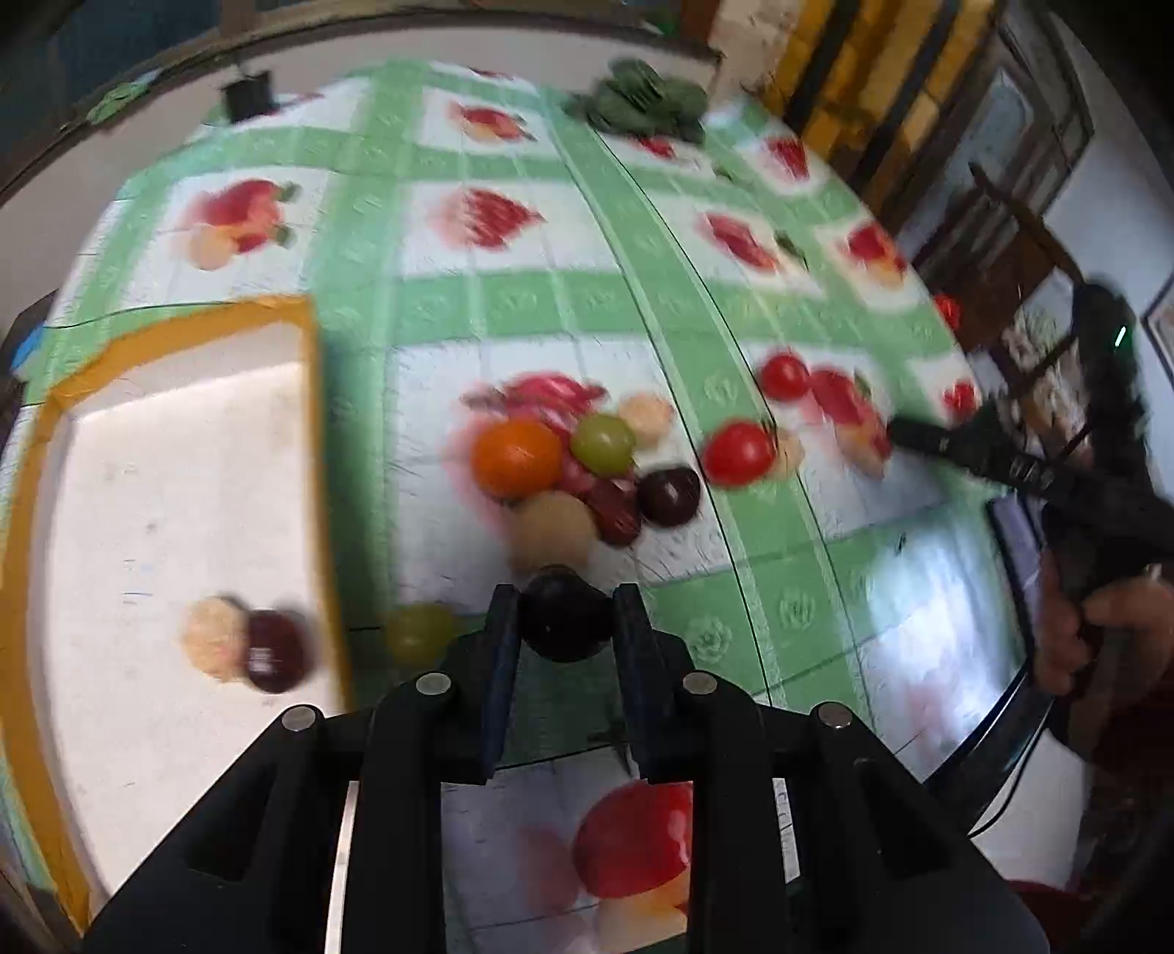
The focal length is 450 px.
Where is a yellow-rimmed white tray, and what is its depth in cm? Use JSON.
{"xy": [312, 410], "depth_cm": 14.1}
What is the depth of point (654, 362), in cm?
23.6
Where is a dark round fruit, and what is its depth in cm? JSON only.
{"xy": [565, 627], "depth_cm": 11.3}
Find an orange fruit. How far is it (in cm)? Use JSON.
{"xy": [515, 456], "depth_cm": 16.1}
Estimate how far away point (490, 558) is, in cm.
17.1
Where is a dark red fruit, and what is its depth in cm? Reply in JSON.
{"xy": [274, 652], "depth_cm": 11.8}
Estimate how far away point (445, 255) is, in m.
0.249
